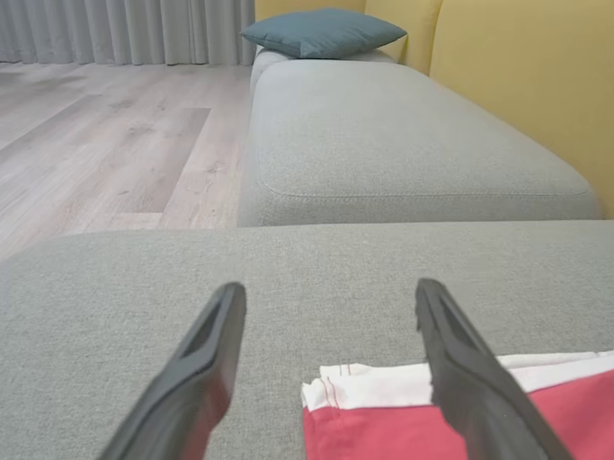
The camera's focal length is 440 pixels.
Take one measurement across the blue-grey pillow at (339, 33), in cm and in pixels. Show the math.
Physical size ≈ 64.8 cm
Edge pixels: (241, 33), (405, 33)
Size in the image = 405 − 241 = 164 px
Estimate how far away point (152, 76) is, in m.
2.991
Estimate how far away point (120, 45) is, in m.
3.302
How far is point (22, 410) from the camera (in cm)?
24.8
